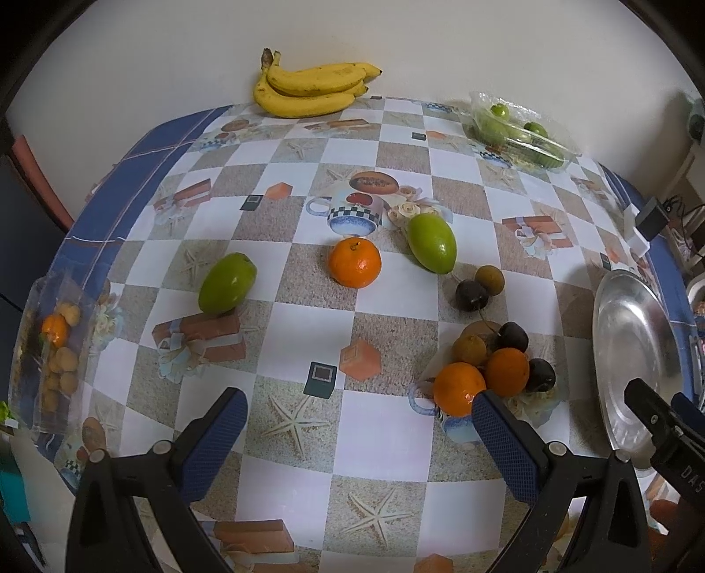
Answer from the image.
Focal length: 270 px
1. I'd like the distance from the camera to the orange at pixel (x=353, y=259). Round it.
0.19 m
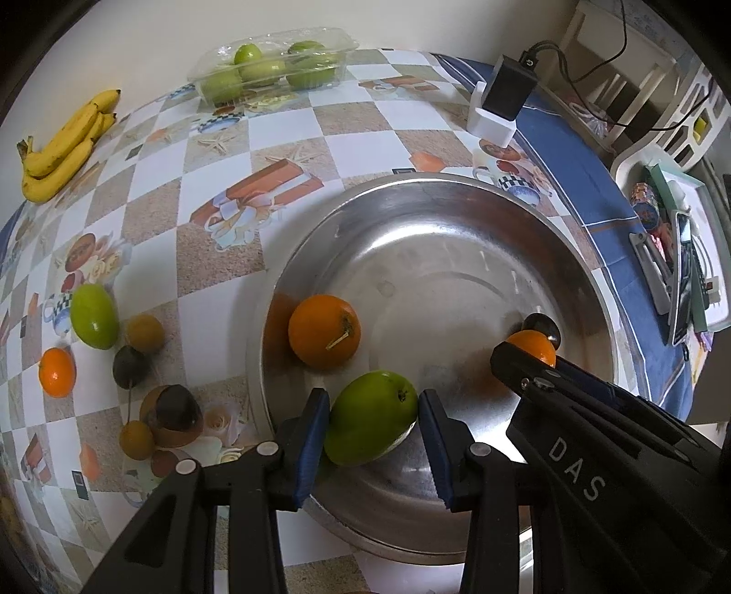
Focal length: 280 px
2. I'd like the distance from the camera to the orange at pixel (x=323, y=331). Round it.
0.13 m
